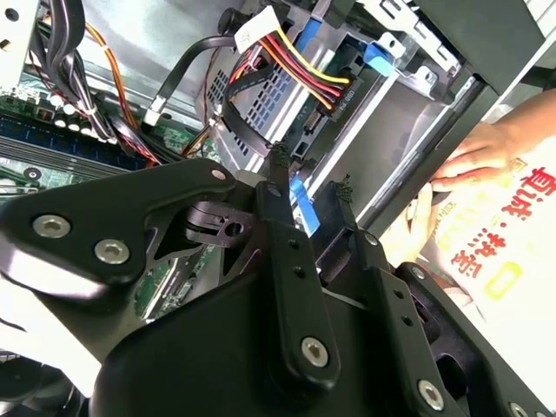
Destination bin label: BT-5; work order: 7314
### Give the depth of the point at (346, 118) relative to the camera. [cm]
approx. 19.6 cm

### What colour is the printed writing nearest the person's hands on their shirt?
The writing nearest the hands is red.

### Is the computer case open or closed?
The computer case is open, with its insides showing.

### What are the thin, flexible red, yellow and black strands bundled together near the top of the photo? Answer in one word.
Wires

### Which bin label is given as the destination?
BT-5

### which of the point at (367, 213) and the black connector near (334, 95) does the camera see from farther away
the point at (367, 213)

